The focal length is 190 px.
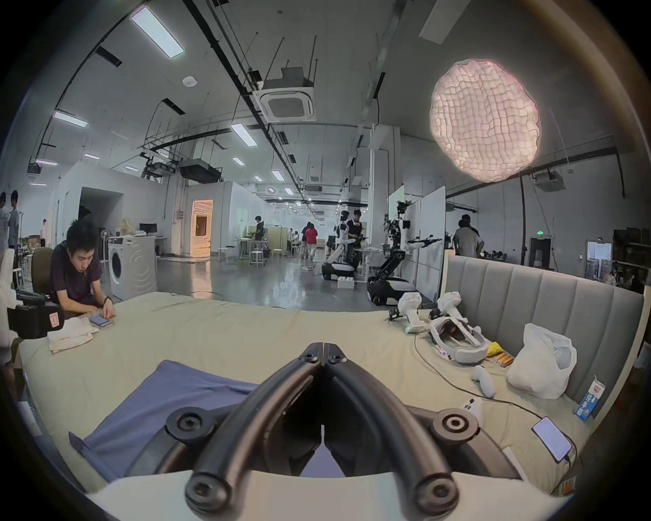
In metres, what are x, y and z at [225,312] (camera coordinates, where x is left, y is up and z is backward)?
(0.515, -0.269, -0.888)

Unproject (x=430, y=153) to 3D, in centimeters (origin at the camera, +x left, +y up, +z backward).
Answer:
(-385.8, 395.3, -568.4)

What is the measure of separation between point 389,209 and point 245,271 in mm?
3964

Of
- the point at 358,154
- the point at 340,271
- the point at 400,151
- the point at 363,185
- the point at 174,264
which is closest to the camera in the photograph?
the point at 340,271

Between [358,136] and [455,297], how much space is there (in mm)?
6112

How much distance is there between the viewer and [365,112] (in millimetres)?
3853

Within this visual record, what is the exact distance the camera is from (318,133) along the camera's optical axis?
581.7 cm

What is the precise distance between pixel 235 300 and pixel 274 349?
7.141 ft

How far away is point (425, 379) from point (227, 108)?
5836 mm

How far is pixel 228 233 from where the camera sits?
636.7 cm

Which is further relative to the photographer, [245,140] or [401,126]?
[401,126]

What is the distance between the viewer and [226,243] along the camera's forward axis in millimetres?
6392

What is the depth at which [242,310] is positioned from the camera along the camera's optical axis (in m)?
0.960

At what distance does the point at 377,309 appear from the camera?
2496 mm

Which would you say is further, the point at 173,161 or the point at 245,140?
the point at 173,161

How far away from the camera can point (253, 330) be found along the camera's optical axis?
75.2 centimetres

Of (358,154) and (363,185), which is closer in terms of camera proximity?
(358,154)

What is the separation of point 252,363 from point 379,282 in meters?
2.351

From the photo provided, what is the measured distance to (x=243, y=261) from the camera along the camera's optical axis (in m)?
5.935

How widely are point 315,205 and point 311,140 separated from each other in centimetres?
247.9

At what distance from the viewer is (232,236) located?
21.418 feet

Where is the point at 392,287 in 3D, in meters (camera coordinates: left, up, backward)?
(-0.927, -0.365, -2.558)

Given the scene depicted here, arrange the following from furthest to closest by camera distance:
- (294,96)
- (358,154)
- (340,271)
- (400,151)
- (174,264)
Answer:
(358,154)
(400,151)
(174,264)
(340,271)
(294,96)
